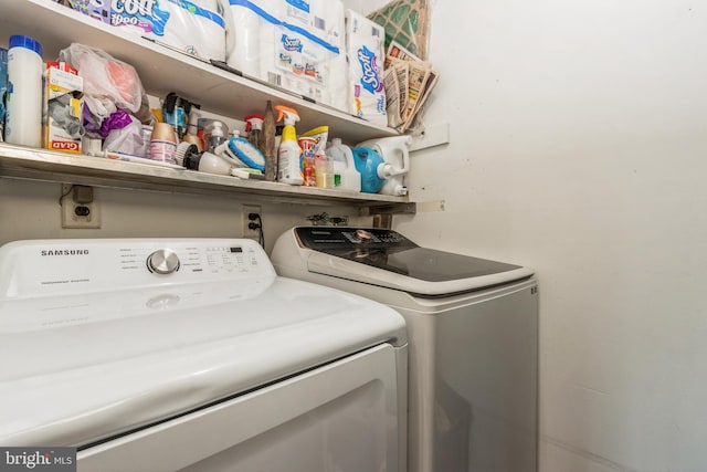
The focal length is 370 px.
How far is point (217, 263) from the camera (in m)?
1.01
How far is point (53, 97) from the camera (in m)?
0.76
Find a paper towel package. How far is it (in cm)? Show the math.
Position in the image: (365, 69)
Opposite edges: (358, 13), (371, 122)
Span in the image = √((371 − 358)² + (122 − 13)²) = 110 px
Real span ≈ 40.5 cm
Depth = focal length × real span ÷ span in the image = 370 × 40.5 ÷ 110 = 136.2 cm
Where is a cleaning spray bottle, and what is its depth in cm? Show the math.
Position in the image: (288, 149)
Opposite edges: (286, 106), (291, 185)
Span in the image = √((291 − 286)² + (185 − 106)²) = 79 px
Real span ≈ 23.6 cm
Depth = focal length × real span ÷ span in the image = 370 × 23.6 ÷ 79 = 110.5 cm
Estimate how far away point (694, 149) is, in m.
0.93
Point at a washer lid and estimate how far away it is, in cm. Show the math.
Position in the image: (399, 262)
Opposite edges: (299, 244), (529, 275)
Span in the image = √((529 − 299)² + (275 − 244)²) = 232 px
Real span ≈ 65.6 cm
Depth = focal length × real span ÷ span in the image = 370 × 65.6 ÷ 232 = 104.6 cm
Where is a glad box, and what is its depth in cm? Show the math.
Position in the image: (62, 108)
Opposite edges: (61, 62), (63, 150)
Span in the image = √((63 − 61)² + (150 − 62)²) = 88 px
Real span ≈ 18.4 cm
Depth = focal length × real span ÷ span in the image = 370 × 18.4 ÷ 88 = 77.4 cm
